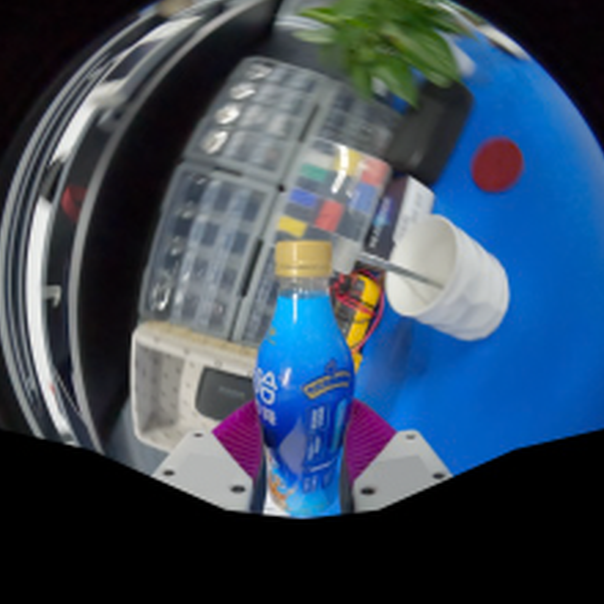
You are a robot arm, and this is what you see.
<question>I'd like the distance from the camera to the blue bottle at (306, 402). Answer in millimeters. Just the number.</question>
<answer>92</answer>
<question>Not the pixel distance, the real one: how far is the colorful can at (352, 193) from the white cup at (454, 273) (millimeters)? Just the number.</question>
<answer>247</answer>
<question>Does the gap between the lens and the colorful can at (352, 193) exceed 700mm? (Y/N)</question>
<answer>N.</answer>
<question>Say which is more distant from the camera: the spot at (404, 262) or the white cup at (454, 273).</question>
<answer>spot at (404, 262)</answer>
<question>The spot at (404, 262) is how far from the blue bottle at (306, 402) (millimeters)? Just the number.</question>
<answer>157</answer>
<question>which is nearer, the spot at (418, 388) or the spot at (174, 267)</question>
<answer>spot at (418, 388)</answer>
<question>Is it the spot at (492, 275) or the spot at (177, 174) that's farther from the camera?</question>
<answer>spot at (177, 174)</answer>
